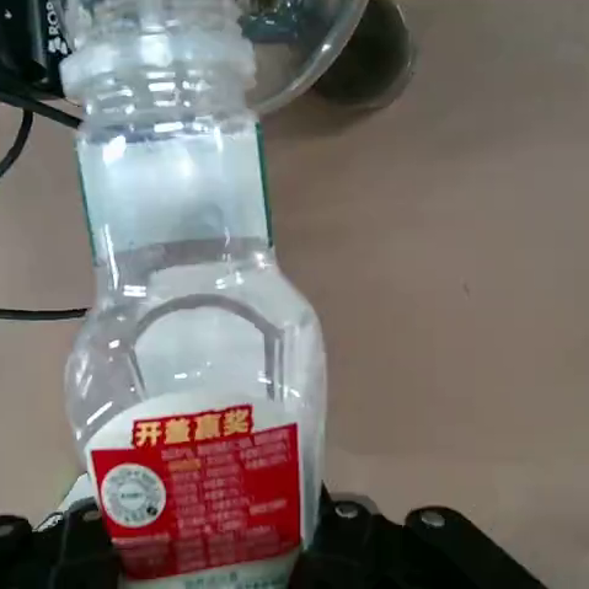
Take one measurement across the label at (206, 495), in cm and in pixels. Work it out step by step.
True size ≈ 3.9 cm
Edges: (98, 495), (300, 495)
Apparent size = 300 - 98 = 202 px
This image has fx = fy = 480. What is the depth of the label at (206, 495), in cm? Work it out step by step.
Distance = focal length · true size / apparent size = 480 · 3.9 / 202 = 9.3 cm
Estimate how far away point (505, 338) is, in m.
0.51
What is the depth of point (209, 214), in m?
0.10
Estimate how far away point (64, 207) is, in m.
0.66
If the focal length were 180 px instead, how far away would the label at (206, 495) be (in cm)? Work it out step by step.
Distance = focal length · true size / apparent size = 180 · 3.9 / 202 = 3.5 cm
